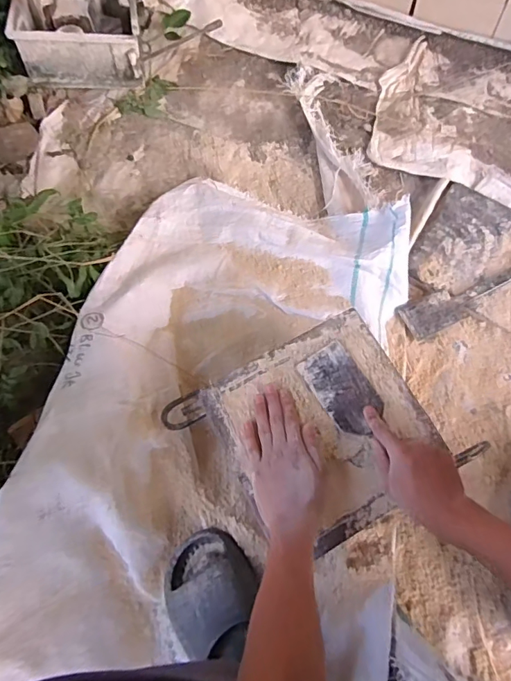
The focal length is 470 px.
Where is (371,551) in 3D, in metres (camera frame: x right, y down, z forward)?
(0.157, 0.279, 0.642)

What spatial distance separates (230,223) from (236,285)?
0.410 ft

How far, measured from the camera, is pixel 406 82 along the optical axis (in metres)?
0.997

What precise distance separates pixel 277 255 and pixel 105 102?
0.515 meters

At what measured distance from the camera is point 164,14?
104.7cm

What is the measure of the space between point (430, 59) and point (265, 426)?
0.967 meters

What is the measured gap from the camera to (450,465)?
20.72 inches

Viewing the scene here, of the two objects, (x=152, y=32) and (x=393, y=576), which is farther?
(x=152, y=32)

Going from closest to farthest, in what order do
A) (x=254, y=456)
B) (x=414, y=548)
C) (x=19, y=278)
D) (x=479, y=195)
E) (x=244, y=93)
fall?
(x=254, y=456)
(x=414, y=548)
(x=19, y=278)
(x=479, y=195)
(x=244, y=93)

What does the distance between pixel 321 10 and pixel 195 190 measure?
628 millimetres

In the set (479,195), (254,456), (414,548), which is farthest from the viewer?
(479,195)

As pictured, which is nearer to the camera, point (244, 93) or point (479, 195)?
point (479, 195)

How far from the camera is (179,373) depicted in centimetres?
75.0

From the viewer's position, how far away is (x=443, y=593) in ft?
2.093

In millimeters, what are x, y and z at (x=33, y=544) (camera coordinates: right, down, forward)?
(-258, 237, 607)

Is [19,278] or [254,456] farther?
[19,278]

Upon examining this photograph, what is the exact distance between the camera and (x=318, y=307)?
2.559 ft

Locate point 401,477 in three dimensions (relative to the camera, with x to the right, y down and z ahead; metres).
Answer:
(0.161, 0.148, 0.518)

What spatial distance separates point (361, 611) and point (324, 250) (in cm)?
53.0

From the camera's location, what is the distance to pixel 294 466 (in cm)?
56.1

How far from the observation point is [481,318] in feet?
2.537

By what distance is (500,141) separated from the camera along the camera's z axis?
0.926m

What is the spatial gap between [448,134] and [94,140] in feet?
2.359
